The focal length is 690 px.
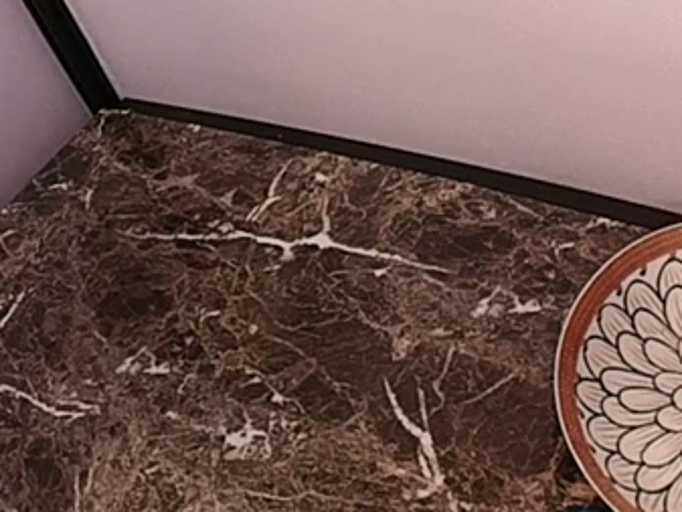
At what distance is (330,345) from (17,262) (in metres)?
0.325

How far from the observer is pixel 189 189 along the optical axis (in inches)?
23.12

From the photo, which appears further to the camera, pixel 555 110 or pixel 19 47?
pixel 19 47

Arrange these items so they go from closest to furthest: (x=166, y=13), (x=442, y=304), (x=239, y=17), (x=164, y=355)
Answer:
(x=442, y=304) < (x=164, y=355) < (x=239, y=17) < (x=166, y=13)

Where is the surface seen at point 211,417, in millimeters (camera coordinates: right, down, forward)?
(-81, 104, 431)

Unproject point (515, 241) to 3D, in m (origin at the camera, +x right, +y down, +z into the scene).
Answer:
(0.118, -0.009, 0.461)

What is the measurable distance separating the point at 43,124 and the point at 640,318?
642 mm

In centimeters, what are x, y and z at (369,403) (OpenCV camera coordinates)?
(1.8, 8.8, 41.1)

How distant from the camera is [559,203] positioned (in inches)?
18.61

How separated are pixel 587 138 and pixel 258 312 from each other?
25.8 centimetres

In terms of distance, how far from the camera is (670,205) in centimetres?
45.6

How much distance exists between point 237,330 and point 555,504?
0.792 feet

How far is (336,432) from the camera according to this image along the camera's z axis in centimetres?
40.4

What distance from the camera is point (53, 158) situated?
0.686 m

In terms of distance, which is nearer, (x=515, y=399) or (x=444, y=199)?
(x=515, y=399)

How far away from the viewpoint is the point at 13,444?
1.482 feet

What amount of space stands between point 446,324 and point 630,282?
118 mm

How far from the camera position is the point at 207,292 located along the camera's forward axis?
503 mm

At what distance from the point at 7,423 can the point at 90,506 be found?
113mm

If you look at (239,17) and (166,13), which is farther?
(166,13)

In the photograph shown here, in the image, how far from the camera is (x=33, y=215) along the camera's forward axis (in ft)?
2.056

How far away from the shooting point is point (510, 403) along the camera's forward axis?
0.387m

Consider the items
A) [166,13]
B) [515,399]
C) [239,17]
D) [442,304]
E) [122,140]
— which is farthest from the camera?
[122,140]
